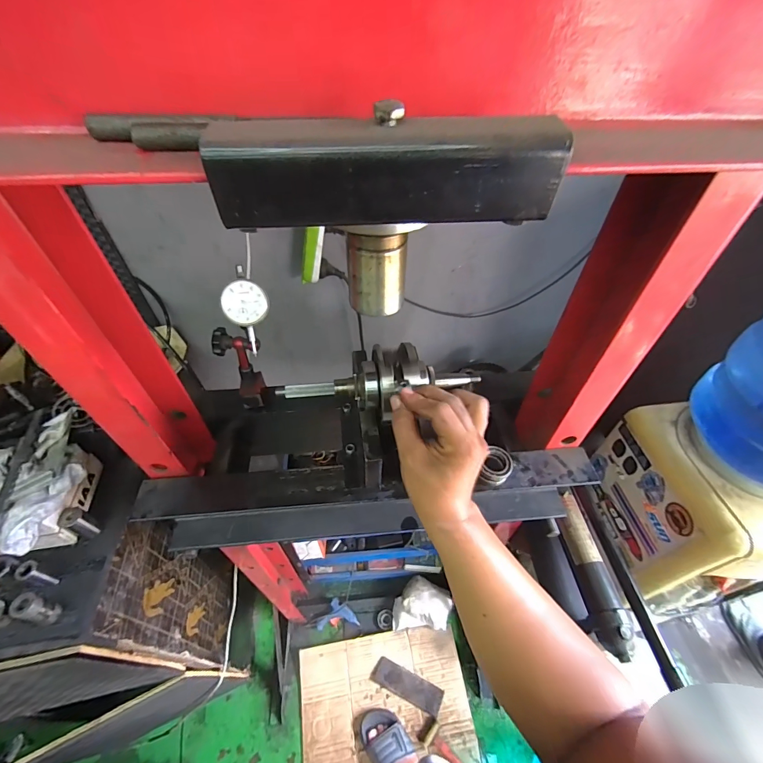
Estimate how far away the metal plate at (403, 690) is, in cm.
116.0
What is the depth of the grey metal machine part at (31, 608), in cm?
48.5
